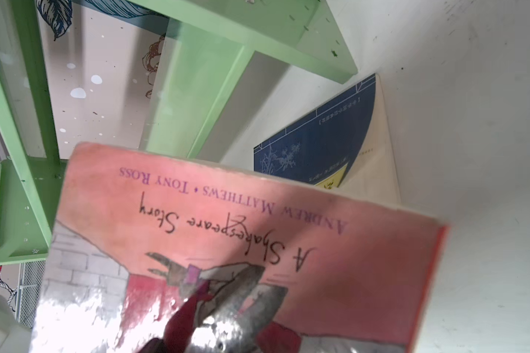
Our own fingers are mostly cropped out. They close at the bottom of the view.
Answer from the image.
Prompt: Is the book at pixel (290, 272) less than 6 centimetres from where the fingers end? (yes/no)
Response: Yes

